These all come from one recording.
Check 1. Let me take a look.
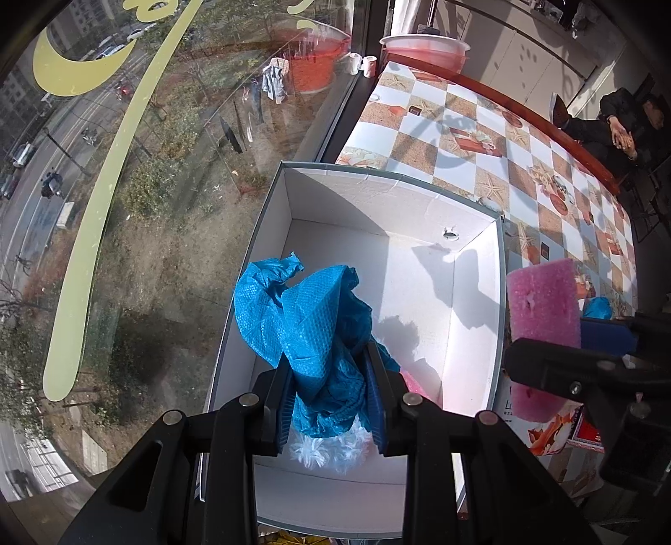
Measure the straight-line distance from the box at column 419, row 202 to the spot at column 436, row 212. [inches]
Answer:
0.8
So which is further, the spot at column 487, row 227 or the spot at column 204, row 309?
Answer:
spot at column 204, row 309
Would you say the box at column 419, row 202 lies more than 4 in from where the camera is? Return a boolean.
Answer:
True
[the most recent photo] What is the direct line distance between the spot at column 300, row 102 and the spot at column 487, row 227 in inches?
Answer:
43.4
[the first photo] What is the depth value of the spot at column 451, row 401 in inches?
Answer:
8.4
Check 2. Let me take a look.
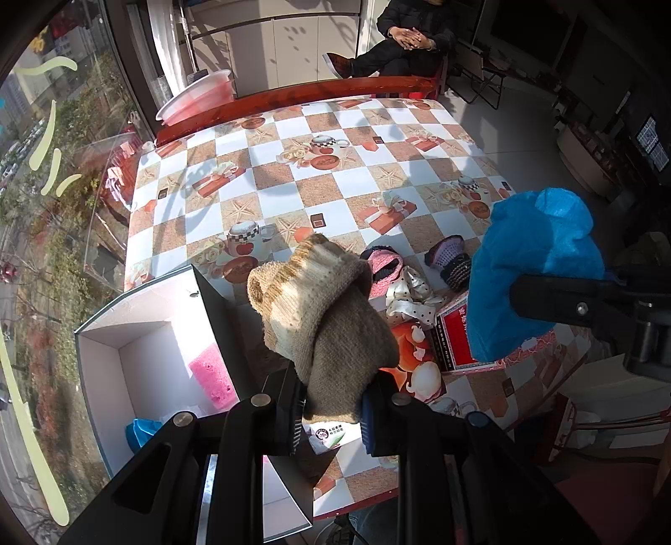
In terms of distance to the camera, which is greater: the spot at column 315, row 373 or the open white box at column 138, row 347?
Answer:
open white box at column 138, row 347
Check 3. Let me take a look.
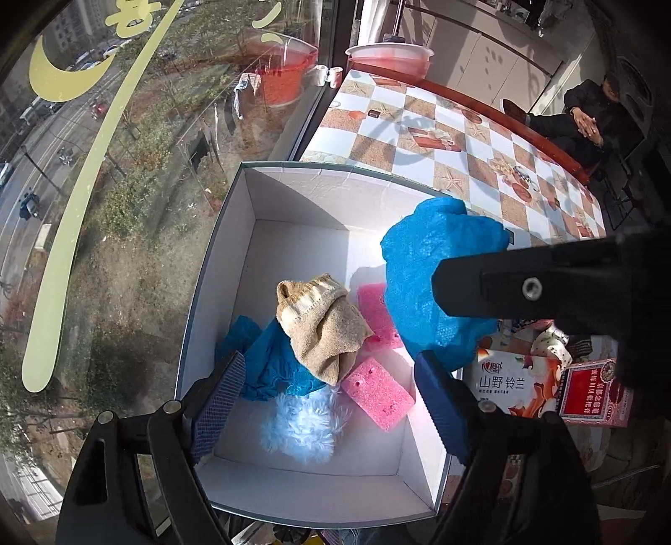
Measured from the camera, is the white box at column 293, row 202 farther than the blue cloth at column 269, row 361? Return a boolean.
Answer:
True
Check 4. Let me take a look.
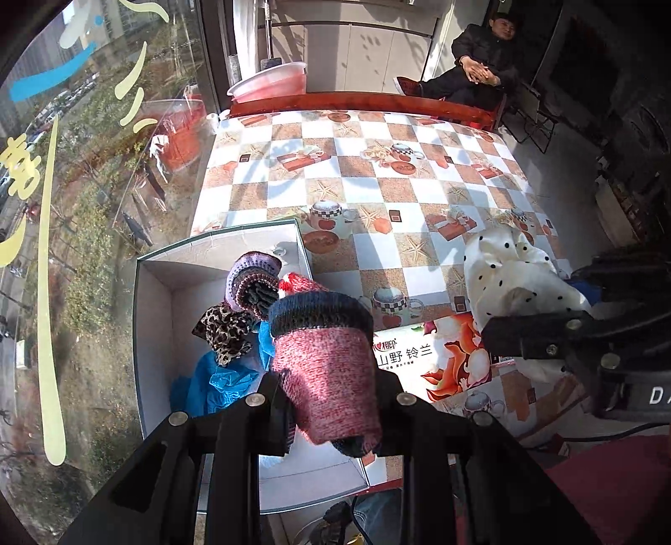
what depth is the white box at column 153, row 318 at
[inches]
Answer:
10.3
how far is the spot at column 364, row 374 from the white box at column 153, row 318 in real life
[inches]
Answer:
11.5
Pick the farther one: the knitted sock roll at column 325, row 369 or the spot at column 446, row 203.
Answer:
spot at column 446, row 203
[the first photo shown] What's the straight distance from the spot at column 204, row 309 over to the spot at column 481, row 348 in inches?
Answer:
33.2
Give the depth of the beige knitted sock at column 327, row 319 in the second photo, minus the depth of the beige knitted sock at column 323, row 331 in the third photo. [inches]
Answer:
-3.6
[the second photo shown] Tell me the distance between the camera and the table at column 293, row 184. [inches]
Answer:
16.0
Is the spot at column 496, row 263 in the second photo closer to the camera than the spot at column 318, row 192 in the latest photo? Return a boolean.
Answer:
True
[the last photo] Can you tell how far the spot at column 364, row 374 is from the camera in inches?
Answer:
3.0
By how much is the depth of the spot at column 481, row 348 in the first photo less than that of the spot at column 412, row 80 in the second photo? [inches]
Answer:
23.4
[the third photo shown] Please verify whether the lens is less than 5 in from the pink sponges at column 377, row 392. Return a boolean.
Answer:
False
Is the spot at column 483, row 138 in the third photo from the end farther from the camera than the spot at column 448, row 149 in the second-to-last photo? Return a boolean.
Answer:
True
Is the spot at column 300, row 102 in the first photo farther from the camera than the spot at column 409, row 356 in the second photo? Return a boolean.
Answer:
True
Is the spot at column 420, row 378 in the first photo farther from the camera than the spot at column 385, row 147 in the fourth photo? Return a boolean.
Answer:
False
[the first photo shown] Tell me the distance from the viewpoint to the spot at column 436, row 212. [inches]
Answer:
8.8
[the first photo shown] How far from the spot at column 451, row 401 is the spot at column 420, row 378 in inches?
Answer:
1.7
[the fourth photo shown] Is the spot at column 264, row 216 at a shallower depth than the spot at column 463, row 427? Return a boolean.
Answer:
False
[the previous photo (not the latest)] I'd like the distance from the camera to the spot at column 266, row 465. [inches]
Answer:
8.4
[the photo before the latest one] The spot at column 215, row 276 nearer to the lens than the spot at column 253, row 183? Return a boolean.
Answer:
True
